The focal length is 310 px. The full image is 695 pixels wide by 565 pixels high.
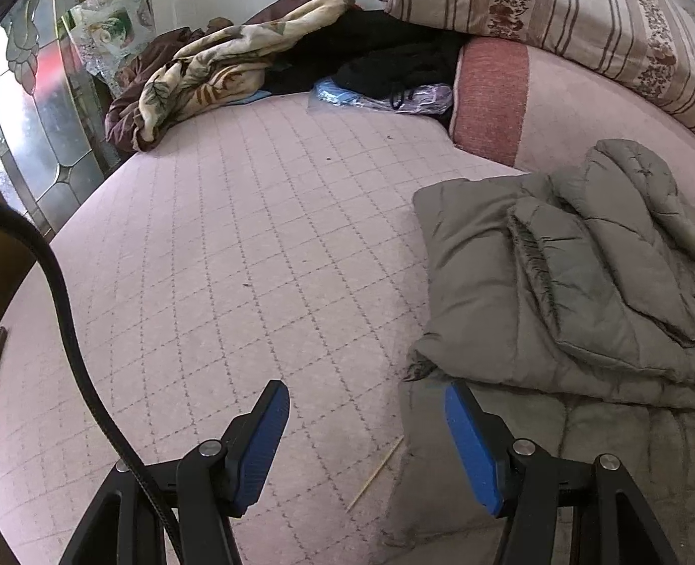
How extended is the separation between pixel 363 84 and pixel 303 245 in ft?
1.13

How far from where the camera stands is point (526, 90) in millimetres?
336

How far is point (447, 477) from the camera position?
4.42 inches

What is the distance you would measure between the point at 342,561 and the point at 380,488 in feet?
0.16

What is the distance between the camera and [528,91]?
335mm

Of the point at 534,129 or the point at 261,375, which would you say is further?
the point at 534,129

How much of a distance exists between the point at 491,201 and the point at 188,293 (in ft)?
0.82

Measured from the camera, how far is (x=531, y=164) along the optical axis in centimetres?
39.1

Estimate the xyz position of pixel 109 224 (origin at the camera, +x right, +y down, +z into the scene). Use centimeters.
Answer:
(-30.3, -8.0, 30.4)

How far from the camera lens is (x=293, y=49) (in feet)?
1.54

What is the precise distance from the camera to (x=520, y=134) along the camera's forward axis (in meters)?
0.37

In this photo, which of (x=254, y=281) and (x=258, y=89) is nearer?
(x=254, y=281)

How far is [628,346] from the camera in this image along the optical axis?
121mm

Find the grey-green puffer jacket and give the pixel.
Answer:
(586, 291)

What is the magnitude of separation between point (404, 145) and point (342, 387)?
12.82 inches

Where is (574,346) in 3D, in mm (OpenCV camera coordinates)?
(121, 32, 130)

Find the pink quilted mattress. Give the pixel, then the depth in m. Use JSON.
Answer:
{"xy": [249, 251], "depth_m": 0.258}

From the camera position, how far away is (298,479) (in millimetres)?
146

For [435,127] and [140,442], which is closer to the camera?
[140,442]
